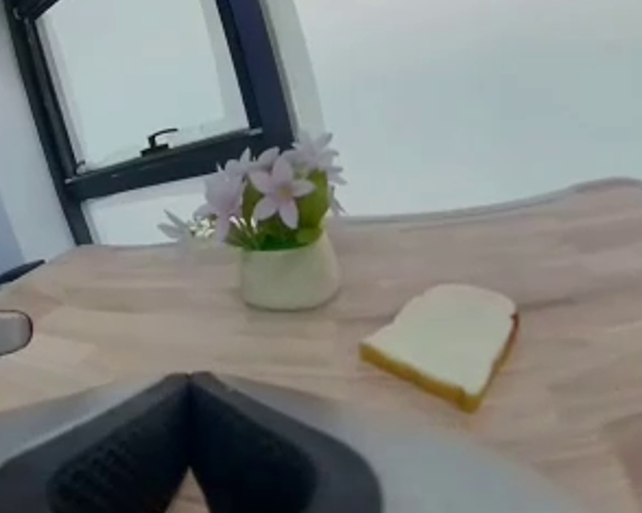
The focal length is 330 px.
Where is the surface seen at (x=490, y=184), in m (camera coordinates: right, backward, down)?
(0.485, -0.953, -0.186)

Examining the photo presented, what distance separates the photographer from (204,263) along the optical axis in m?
0.570

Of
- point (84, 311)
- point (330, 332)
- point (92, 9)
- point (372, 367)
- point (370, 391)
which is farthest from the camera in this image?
point (92, 9)

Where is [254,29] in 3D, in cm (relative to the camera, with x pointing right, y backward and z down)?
(-13.0, -72.2, -57.8)

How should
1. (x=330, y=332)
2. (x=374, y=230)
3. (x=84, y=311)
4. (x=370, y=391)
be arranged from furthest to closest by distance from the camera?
(x=374, y=230) → (x=84, y=311) → (x=330, y=332) → (x=370, y=391)

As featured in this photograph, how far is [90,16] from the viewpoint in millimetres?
763

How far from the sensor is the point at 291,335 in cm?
36.6

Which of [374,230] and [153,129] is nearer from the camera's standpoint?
[374,230]

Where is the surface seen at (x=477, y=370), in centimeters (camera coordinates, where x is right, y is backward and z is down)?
(12.4, -26.7, 8.8)

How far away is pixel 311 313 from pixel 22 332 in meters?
0.305

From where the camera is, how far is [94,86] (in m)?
0.888

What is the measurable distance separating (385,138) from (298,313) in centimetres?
68.5

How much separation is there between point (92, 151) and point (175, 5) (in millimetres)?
649

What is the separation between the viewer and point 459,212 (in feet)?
1.989

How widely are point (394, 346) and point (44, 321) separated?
0.519 m

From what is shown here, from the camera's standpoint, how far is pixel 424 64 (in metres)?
0.830

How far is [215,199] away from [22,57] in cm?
122.9

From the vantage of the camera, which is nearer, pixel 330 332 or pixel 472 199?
pixel 330 332

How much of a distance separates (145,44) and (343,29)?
2.067 ft

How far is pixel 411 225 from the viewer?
592 millimetres

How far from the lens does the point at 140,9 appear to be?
766mm

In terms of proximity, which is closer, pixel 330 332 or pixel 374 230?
pixel 330 332

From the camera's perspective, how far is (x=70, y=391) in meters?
0.283
